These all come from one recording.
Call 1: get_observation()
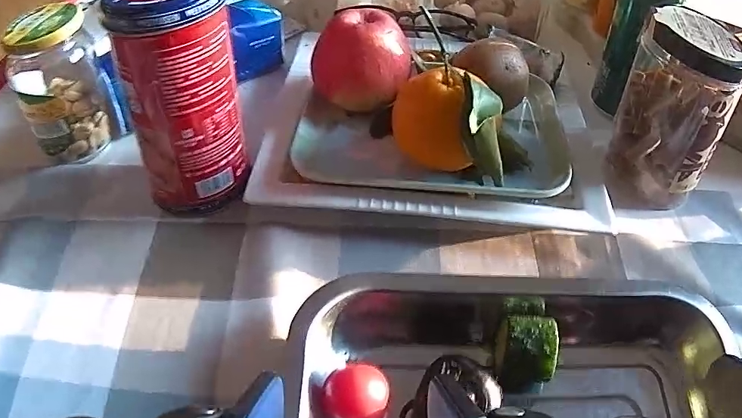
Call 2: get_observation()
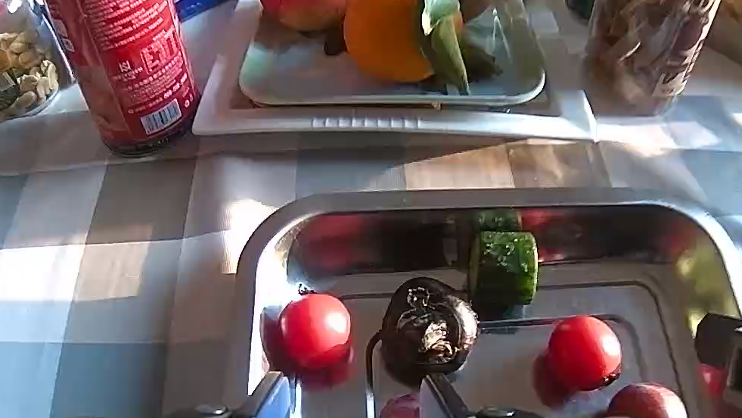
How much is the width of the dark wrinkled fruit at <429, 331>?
1.6 inches.
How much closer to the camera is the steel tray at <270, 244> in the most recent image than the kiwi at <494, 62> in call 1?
4.3 inches.
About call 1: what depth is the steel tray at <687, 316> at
11.4 inches.
